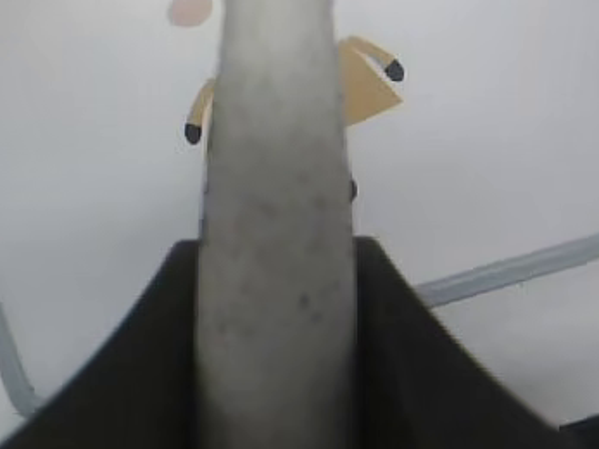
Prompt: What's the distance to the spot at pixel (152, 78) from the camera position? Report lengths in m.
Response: 0.253

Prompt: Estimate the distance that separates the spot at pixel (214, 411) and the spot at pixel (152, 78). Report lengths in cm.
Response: 17.9

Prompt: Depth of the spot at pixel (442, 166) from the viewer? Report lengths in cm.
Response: 25.9

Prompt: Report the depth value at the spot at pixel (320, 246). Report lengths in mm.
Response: 90

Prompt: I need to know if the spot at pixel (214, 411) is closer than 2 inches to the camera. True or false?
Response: false

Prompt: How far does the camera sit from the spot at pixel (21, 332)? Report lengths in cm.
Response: 27.7

